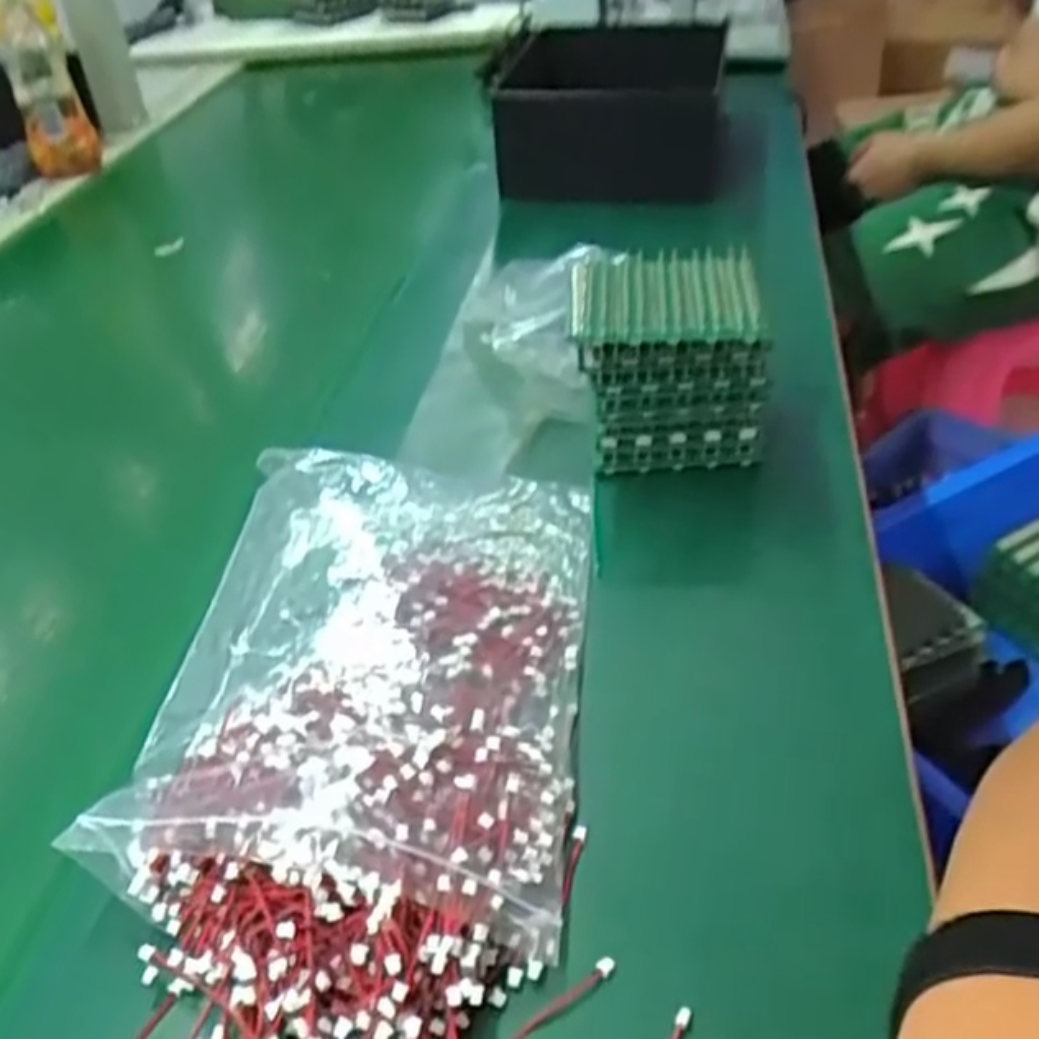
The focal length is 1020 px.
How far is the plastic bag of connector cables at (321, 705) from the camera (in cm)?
42.1
